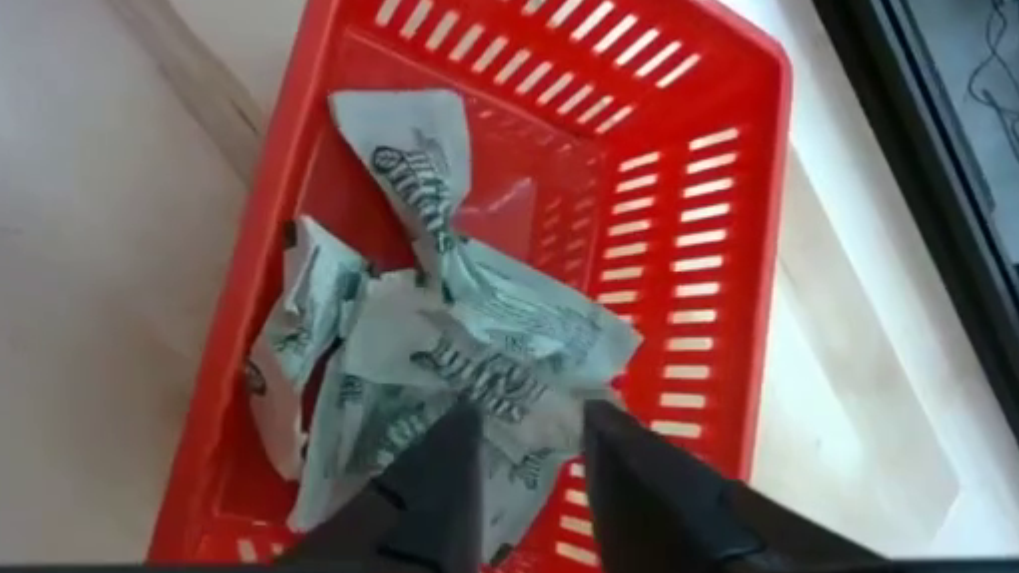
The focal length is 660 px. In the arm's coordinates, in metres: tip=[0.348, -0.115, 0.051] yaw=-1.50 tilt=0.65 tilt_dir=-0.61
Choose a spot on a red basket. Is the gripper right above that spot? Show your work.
Red basket: at (690, 150)
Where the gripper would land: (418, 425)
Gap right in the picture: about 0.066 m
Gap up in the picture: about 0.073 m
Picture right, in the arm's axes = (cos(yaw), sin(yaw)) = (cos(-1.50), sin(-1.50)) = (0.071, -0.997)
Picture up, in the arm's axes = (-sin(yaw), cos(yaw)) = (0.997, 0.071)
Move = gap right * picture right + gap up * picture up = 0.066 * (0.071, -0.997) + 0.073 * (0.997, 0.071) = (0.077, -0.061) m
New position = tip + move = (0.348, -0.115) + (0.077, -0.061) = (0.425, -0.176) m
Distance to move = sqrt(0.077^2 + (-0.061)^2) = 0.098 m
Lined up (within 0.02 m)? 0.098 >= 0.02, so no
